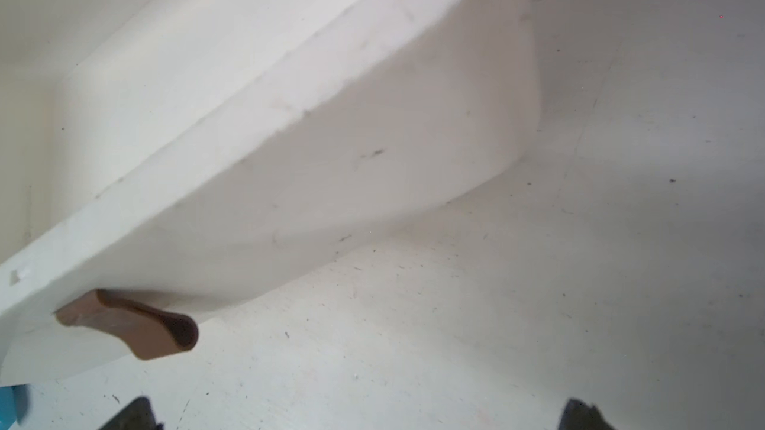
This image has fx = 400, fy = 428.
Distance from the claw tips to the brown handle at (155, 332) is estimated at 6.9 cm.
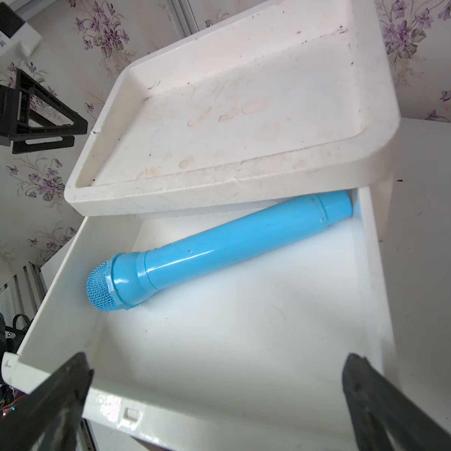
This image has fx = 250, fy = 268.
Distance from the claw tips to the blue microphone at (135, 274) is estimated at 14.3 cm.
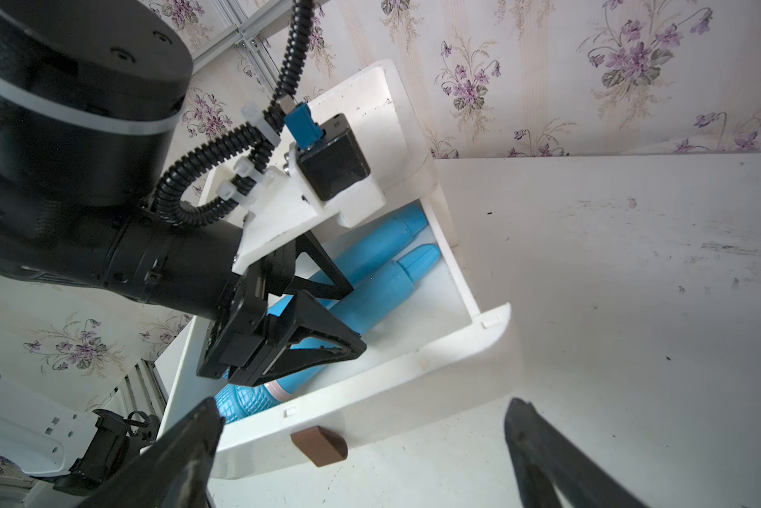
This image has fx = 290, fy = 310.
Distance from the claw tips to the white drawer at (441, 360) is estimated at 6.4 cm.
